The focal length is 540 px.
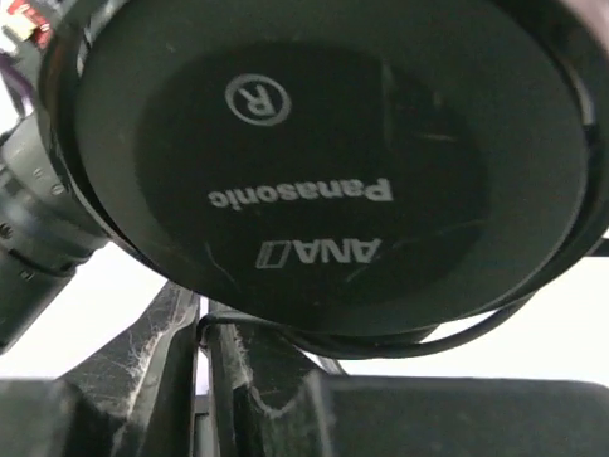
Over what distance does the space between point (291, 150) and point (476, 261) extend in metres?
0.042

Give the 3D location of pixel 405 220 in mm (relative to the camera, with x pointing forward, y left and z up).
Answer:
(105, -18, 1)

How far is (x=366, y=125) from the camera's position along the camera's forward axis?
3.64 inches

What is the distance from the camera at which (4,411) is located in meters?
0.031

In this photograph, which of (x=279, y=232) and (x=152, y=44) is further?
(x=279, y=232)

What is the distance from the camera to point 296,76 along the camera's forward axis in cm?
8.8

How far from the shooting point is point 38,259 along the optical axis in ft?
0.652

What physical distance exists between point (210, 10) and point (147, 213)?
0.154ft

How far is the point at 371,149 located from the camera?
9.6 cm

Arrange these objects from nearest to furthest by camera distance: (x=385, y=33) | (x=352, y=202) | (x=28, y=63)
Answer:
(x=385, y=33)
(x=352, y=202)
(x=28, y=63)

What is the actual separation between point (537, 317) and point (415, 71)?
31.4 cm

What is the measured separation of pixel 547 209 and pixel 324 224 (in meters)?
0.038

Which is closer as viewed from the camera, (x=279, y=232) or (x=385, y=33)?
(x=385, y=33)

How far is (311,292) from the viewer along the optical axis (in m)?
0.120

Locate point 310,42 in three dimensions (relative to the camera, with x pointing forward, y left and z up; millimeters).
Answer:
(83, -1, 28)

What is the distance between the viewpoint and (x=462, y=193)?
99 mm

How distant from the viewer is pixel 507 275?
11.2 cm
